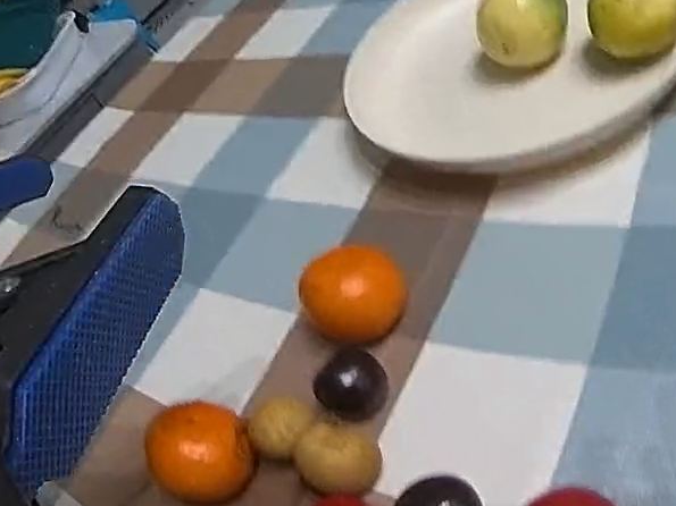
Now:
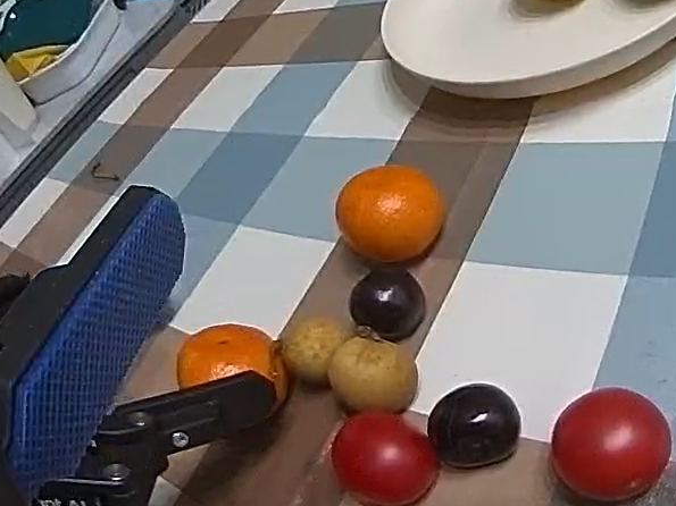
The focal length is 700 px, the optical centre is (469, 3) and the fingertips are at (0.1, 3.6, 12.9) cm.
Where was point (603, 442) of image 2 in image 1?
out of view
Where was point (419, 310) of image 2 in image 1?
[382, 392]
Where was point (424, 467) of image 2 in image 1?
out of view
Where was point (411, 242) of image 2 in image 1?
[373, 322]
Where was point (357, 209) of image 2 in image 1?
[320, 288]
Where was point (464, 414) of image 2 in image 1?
[428, 504]
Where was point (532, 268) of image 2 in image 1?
[493, 354]
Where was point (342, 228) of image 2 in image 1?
[305, 305]
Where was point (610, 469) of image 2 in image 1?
out of view
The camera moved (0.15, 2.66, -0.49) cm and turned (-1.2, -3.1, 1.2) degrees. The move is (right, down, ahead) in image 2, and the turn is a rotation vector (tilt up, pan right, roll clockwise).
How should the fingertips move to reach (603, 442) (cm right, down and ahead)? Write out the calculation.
In image 1: out of view, so can't triangulate
Depth by eye ≈ 14.8 cm
Right of the camera ≈ 3.4 cm
Down from the camera ≈ 11.0 cm
Offset = (right, down, depth) − fingertips = (3.4, 11.0, 14.8) − (0.1, 3.6, 12.9) = (3.3, 7.4, 1.9) cm
Is that point where the fingertips would close? no
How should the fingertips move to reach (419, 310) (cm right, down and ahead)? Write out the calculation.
In image 1: (382, 392)
Lens distortion: too large to triangulate
Depth by eye ≈ 23.1 cm
Right of the camera ≈ -1.8 cm
Down from the camera ≈ 10.9 cm
Offset = (right, down, depth) − fingertips = (-1.8, 10.9, 23.1) − (0.1, 3.6, 12.9) = (-1.9, 7.3, 10.2) cm
Is that point where the fingertips would close? no
